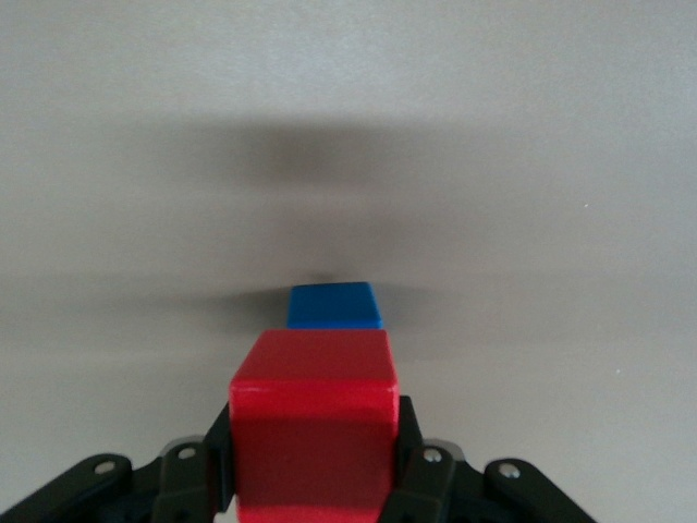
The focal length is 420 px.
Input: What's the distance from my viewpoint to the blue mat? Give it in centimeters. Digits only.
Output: Can't see any blue mat.
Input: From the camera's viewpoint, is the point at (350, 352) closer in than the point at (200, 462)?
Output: No.
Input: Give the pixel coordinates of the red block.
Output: (314, 425)
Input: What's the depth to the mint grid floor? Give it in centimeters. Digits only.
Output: No mint grid floor visible.
